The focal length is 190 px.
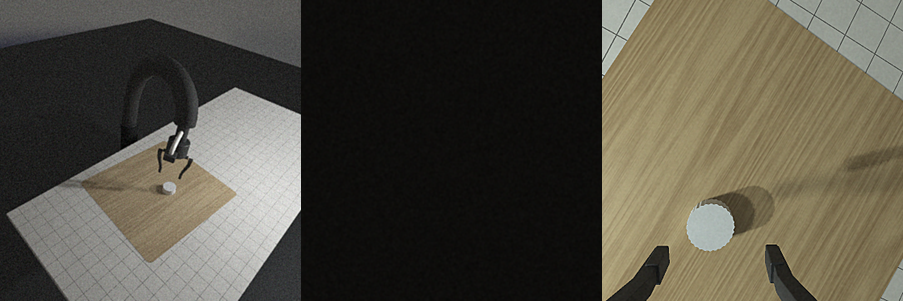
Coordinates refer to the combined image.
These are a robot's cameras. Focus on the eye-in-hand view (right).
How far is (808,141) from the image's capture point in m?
0.241

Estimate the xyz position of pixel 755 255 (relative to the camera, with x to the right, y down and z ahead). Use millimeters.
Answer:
(3, 126, 225)

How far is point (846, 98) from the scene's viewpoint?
253mm

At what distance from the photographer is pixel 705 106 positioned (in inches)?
8.56

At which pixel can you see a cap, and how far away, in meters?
(710, 225), 0.194 meters

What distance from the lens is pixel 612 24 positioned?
0.201 m

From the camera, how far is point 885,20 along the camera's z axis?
0.267m

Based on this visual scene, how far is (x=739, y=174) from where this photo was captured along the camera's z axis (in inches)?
8.79

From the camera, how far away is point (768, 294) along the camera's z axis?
0.743 feet

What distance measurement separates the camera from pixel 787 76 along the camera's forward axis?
23.8 cm
